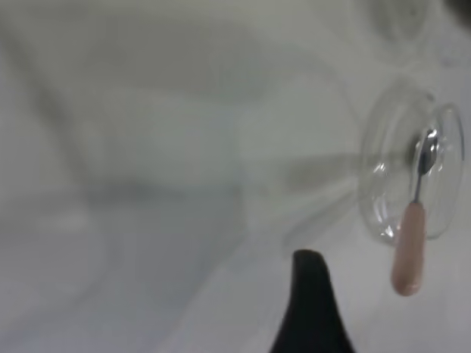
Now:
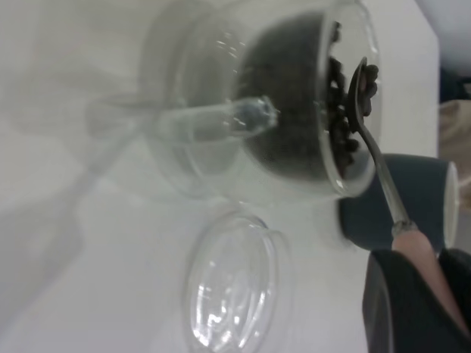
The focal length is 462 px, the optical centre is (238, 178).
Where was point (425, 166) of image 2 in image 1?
out of view
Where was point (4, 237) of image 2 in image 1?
[240, 43]
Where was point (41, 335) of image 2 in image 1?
[257, 144]
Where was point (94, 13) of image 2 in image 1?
out of view
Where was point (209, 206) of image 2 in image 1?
[387, 75]
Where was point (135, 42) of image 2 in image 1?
out of view
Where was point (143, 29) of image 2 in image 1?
out of view
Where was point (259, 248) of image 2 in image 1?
[423, 135]
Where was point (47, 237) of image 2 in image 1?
[268, 55]
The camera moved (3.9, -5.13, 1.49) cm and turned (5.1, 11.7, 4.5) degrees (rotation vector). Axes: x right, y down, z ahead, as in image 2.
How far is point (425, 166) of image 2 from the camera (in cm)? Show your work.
Same point in image 1: out of view, so can't triangulate
Depth ≈ 39.1 cm
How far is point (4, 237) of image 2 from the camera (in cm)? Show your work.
Same point in image 1: (240, 43)
Lens distortion: small
Corrected for the turn = (240, 43) rotated by (-5.1, -11.7, -4.5) degrees = (136, 88)
Disparity in y = 88 - 237 = -149 px
Pixels from centre = 88 - 178 = -90 px
Depth = (focal length * move down - pixels from centre * move ahead) / disparity = (462 * (-5.13) - (-90) * 1.49) / (-149) = (-2370.06 - (-134.1)) / (-149) = -2235.96 / (-149) = 15.0 cm
